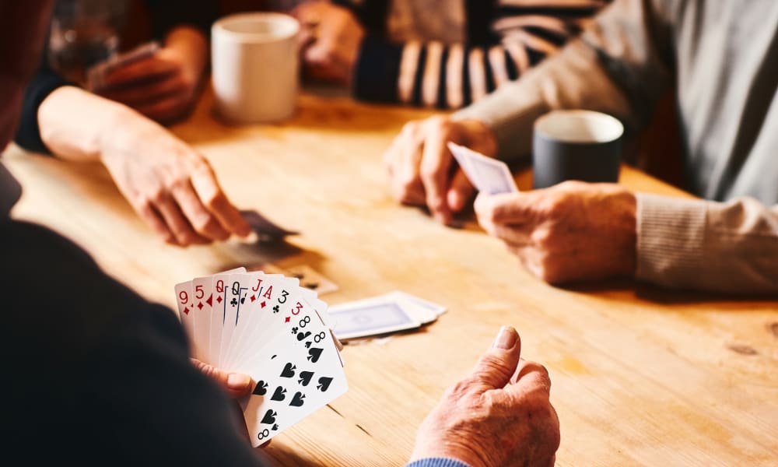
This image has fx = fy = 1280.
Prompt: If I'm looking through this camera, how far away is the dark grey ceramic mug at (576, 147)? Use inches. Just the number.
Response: 42.7

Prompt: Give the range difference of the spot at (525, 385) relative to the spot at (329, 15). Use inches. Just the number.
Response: -23.2

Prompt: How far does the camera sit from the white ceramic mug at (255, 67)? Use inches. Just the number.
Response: 50.4

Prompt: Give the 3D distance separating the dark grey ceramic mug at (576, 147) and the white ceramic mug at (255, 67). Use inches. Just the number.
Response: 14.3

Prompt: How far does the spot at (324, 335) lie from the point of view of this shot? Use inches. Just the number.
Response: 34.2

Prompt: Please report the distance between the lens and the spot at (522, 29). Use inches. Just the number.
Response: 54.5

